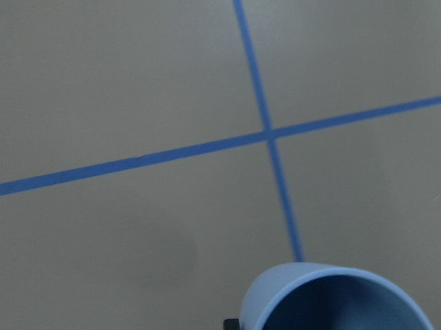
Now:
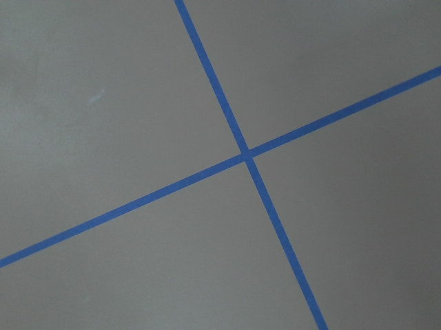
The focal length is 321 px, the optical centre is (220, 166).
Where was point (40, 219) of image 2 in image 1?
out of view
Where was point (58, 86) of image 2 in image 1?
out of view
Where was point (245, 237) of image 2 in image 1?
out of view
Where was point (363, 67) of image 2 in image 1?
[30, 130]
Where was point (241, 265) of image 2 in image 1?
out of view
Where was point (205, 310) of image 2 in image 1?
out of view
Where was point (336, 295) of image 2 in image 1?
out of view
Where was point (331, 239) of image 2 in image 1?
out of view
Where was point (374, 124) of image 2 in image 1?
[31, 212]
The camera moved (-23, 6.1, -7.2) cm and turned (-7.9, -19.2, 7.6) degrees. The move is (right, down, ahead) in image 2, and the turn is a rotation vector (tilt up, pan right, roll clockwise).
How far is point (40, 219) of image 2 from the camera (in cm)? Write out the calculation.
Match in image 1: out of view, so can't triangulate
Depth ≈ 40.6 cm
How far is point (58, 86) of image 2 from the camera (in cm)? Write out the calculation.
Match in image 1: out of view, so can't triangulate
Depth ≈ 40.5 cm
